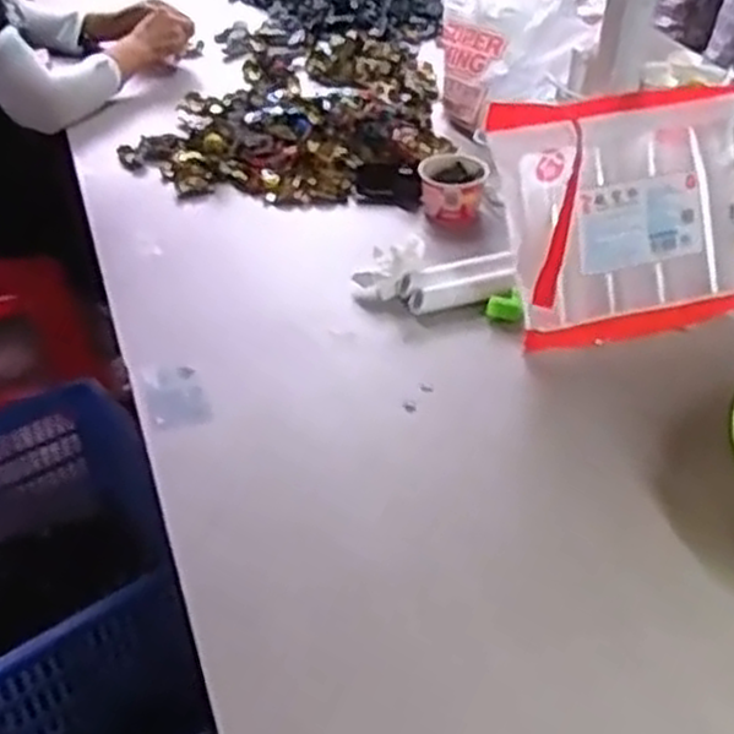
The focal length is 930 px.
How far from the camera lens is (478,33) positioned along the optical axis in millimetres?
1493

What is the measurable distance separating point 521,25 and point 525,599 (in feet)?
3.203

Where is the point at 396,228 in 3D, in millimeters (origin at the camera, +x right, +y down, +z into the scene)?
(42, -197, 1339)

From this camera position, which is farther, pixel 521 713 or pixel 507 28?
pixel 507 28

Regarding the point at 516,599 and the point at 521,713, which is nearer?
the point at 521,713

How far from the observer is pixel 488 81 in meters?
1.499

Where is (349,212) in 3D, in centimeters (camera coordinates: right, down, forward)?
(-2.5, -22.4, 136.3)

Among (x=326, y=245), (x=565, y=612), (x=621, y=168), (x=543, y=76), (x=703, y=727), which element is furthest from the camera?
(x=543, y=76)

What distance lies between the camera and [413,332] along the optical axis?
1147 millimetres

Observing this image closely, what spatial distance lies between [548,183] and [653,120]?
143 millimetres

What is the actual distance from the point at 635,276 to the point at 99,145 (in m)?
0.867

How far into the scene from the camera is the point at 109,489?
166.0 cm

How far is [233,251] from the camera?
1.288m

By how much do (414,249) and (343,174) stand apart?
0.285 metres

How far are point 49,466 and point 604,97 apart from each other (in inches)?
43.43

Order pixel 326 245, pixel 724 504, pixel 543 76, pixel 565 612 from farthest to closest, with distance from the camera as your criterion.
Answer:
1. pixel 543 76
2. pixel 326 245
3. pixel 724 504
4. pixel 565 612

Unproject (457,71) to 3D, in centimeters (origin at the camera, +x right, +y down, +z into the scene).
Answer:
(14.7, -47.8, 152.9)

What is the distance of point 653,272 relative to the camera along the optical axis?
3.647 ft

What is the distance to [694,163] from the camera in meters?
1.091

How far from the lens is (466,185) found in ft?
4.330

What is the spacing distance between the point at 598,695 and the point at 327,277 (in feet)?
2.135

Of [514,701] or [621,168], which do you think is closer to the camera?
[514,701]

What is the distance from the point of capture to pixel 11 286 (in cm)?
210.4
